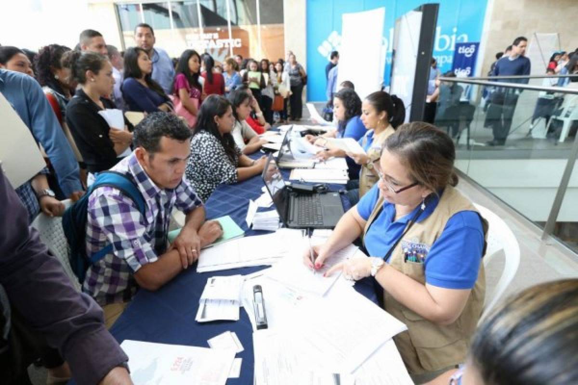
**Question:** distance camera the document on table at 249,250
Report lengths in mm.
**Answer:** 1120mm from the camera.

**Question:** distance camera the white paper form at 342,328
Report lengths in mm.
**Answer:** 832mm from the camera.

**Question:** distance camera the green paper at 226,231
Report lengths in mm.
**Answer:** 1252mm from the camera.

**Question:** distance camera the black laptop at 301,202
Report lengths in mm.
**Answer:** 1475mm from the camera.

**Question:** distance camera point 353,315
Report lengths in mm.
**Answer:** 870mm from the camera.

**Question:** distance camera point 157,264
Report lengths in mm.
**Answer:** 1003mm from the camera.

